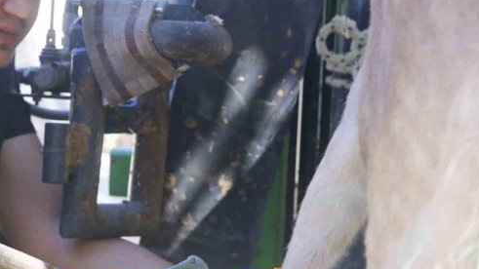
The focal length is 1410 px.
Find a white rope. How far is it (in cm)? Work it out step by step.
Pixel: (342, 58)
Endpoints: (340, 87), (342, 16)
Span in pixels = sqrt((342 - 340)^2 + (87 - 16)^2) = 71 px
Real span: about 13.8 cm
Depth = focal length * real span / span in pixels = 1410 * 13.8 / 71 = 274.1 cm
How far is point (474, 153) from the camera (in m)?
1.85
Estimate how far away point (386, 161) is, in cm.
200.4
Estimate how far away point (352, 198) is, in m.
2.33
